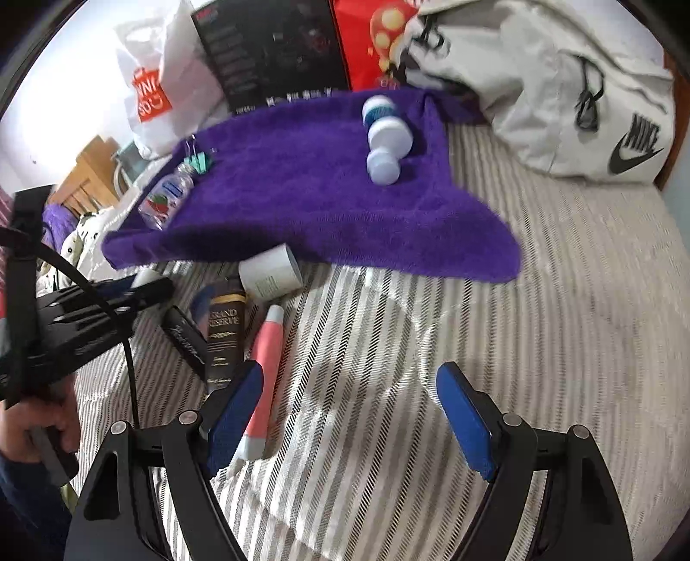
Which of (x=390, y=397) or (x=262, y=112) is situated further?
(x=262, y=112)

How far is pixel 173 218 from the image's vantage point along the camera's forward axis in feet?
0.777

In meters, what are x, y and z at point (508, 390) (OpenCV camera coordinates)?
(0.082, 0.050, 0.114)

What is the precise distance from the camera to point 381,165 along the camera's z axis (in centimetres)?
17.9

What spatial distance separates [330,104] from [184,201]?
199 mm

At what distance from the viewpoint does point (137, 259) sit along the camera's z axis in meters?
0.207

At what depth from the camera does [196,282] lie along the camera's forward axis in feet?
0.622

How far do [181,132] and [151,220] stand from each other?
239mm

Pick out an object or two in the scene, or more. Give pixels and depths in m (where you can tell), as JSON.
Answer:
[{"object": "grey Nike bag", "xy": [560, 95]}, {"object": "pink tube", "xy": [263, 375]}, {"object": "white cylinder", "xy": [271, 274], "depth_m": 0.146}]

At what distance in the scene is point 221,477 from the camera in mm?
115

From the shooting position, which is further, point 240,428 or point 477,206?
point 477,206

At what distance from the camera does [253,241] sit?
0.535 ft

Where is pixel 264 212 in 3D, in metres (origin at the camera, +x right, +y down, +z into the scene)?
(-0.071, -0.068, 0.204)

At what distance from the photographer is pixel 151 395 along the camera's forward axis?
0.483 ft

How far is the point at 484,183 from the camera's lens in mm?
185

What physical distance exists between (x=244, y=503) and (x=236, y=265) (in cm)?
16.5

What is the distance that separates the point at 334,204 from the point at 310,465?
17.3cm
